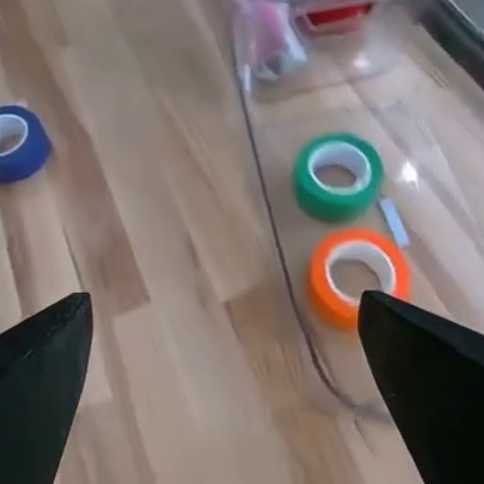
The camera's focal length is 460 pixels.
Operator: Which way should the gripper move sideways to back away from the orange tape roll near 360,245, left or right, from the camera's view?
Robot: left
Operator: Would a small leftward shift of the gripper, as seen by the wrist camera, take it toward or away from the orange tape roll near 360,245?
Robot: away from
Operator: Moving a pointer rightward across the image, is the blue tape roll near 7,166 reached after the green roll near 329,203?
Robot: no
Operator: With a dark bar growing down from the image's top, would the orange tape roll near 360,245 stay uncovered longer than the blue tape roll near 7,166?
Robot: yes
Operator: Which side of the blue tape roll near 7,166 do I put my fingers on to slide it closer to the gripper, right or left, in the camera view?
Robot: left
